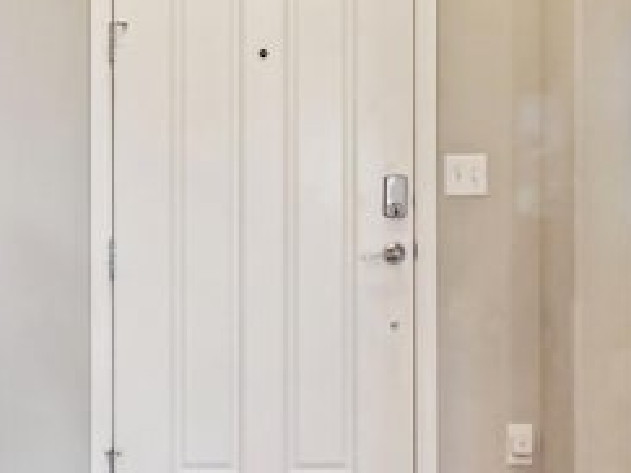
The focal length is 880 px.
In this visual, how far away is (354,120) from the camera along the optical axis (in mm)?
2690

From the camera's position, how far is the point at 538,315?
8.93 feet

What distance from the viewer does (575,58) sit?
8.03 ft

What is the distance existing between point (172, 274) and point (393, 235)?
27.0 inches

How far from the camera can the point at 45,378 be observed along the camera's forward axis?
2.67 meters

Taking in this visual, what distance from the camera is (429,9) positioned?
2.68m

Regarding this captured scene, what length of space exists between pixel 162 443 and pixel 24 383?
18.2 inches

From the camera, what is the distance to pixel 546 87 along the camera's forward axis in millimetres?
2651

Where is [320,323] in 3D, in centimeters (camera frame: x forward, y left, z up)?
(271, -1, -27)

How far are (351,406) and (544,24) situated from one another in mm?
1292

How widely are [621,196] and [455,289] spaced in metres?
0.56

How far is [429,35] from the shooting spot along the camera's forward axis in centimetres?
268

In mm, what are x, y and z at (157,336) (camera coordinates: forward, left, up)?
(2690, 490, -307)

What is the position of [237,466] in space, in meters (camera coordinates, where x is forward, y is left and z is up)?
(2.71, 0.24, -0.70)

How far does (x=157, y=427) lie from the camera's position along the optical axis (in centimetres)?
269

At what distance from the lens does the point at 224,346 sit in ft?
8.88

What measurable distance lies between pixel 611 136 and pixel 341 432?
1168mm

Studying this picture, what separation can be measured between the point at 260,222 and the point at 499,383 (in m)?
0.88
